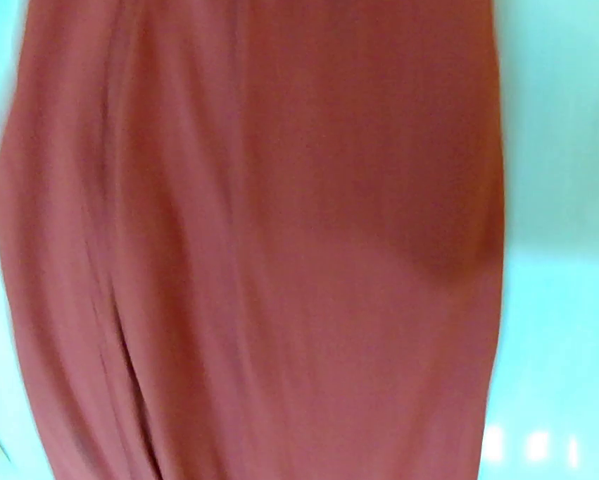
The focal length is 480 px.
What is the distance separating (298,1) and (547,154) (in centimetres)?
11.2

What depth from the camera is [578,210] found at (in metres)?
0.146

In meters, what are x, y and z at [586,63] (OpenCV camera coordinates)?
(0.104, -0.067, 0.141)

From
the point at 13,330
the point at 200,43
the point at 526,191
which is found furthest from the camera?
the point at 13,330

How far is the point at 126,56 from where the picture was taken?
0.656ft

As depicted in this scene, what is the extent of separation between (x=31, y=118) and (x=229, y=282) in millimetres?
157

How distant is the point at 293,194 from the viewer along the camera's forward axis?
17.6 centimetres

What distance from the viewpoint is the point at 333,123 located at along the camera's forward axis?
0.169m

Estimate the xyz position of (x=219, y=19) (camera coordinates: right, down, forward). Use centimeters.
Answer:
(-3.5, -9.4, 18.3)

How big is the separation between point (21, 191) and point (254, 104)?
15.3 cm

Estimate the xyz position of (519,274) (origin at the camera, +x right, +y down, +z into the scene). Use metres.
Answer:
(0.078, 0.012, 0.154)

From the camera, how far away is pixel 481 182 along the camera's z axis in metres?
0.156

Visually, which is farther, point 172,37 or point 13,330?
point 13,330

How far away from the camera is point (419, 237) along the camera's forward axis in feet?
0.533

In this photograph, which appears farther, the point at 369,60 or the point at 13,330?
the point at 13,330

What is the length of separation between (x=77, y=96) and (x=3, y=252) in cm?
10.8

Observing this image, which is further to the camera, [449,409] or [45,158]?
[45,158]

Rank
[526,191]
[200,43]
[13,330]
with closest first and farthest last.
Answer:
1. [526,191]
2. [200,43]
3. [13,330]

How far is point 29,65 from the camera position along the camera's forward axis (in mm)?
227

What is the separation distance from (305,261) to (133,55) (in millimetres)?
126

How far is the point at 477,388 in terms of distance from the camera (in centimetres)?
16.0

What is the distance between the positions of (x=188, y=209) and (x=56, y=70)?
0.122 meters

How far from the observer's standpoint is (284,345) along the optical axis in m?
0.182
